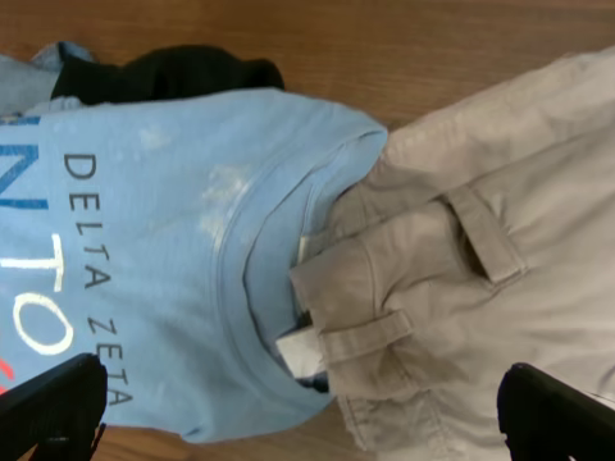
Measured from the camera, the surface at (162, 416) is 24.1 centimetres away.
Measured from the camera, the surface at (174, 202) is 21.5 centimetres away.
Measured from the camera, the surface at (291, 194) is 22.8 centimetres away.
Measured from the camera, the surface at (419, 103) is 30.5 centimetres away.
